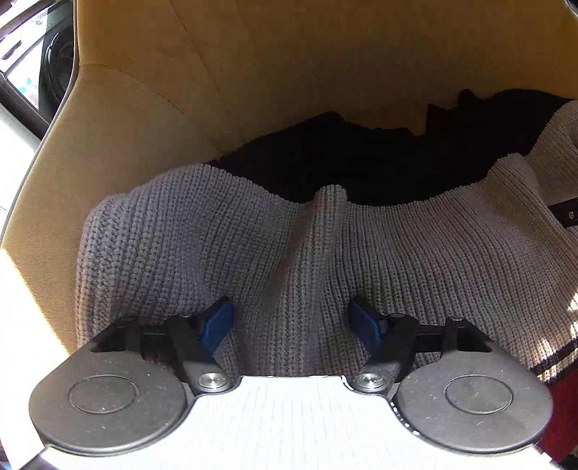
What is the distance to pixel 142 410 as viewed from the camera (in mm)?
42

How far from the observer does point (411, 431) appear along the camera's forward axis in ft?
0.129

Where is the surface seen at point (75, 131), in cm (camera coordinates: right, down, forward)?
(-11.7, -5.5, 10.1)

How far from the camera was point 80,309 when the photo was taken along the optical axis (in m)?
0.076

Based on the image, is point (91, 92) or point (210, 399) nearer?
point (210, 399)

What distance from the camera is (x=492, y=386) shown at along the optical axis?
0.044 m

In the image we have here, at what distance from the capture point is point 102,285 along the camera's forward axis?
8.1 cm

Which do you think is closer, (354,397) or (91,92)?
(354,397)

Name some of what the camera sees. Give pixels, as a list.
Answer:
- grey ribbed knit sweater [397, 253]
- red cloth [564, 416]
- tan chair [253, 54]

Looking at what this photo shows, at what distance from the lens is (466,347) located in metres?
0.072

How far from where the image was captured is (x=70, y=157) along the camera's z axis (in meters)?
0.095

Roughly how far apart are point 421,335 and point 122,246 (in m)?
0.116

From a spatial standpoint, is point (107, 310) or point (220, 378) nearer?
point (220, 378)

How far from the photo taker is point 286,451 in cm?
3.7

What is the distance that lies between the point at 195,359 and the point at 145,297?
0.042 meters

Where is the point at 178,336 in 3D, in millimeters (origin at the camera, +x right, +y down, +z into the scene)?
(-37, 34, 77)

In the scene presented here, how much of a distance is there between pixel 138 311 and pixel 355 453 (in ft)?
0.297
